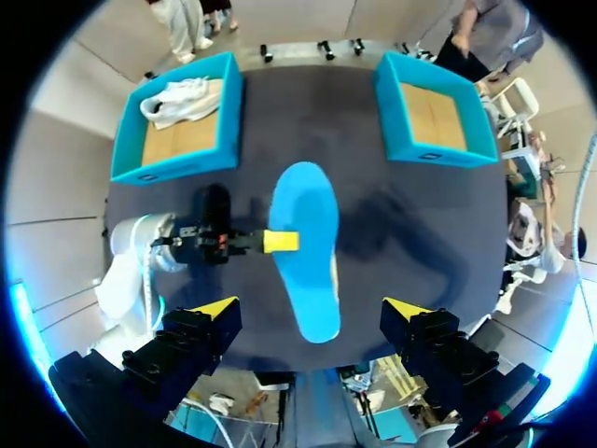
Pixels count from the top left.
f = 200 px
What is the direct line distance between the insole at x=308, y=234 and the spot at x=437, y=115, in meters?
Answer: I'd say 0.65 m.
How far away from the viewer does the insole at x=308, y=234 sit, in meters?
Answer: 0.24 m from the camera.
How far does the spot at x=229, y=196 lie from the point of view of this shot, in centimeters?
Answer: Roughly 27 cm.
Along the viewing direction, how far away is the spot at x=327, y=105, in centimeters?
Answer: It's 47 cm away.
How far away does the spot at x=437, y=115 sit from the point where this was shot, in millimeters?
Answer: The camera is 492 mm from the spot at x=437, y=115.
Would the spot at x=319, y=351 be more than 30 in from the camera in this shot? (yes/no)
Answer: no
